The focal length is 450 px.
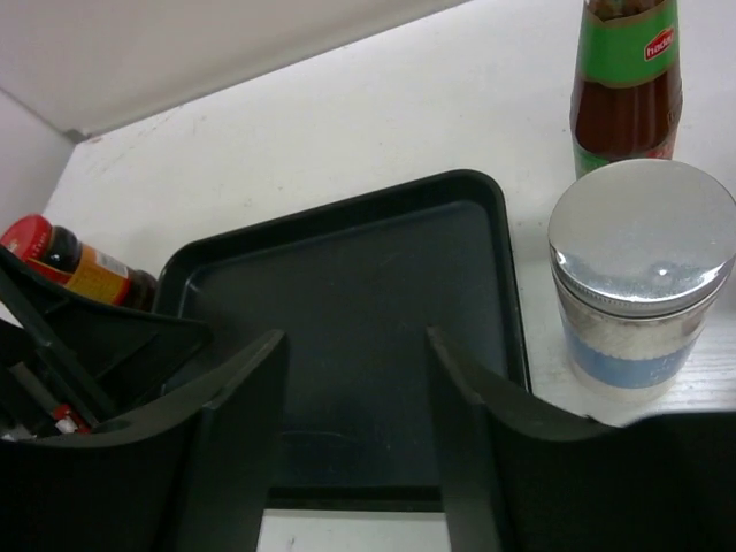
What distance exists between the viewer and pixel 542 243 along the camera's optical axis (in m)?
0.324

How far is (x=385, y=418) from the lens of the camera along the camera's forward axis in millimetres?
317

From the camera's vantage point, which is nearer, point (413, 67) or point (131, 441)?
point (131, 441)

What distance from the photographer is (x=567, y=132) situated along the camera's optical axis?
35.5 centimetres

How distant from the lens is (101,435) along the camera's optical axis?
66 mm

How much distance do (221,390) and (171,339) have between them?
0.616ft

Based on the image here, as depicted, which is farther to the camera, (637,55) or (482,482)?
(637,55)

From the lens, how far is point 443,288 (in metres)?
0.342

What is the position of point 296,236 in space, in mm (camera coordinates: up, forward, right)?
(41, 423, -69)

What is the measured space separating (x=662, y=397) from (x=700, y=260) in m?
0.151

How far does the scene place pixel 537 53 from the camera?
1.328 feet

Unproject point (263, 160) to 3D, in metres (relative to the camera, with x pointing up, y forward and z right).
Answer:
(0.134, 0.508, -0.119)

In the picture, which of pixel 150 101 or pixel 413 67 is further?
pixel 150 101

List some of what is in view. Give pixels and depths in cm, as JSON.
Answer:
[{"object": "grey-topped jar", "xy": [639, 265], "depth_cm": 14.6}]

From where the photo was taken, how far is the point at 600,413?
0.863 ft

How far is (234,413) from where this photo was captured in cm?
9.0

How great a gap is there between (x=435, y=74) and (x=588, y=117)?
0.256 meters

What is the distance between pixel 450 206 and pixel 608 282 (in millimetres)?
231
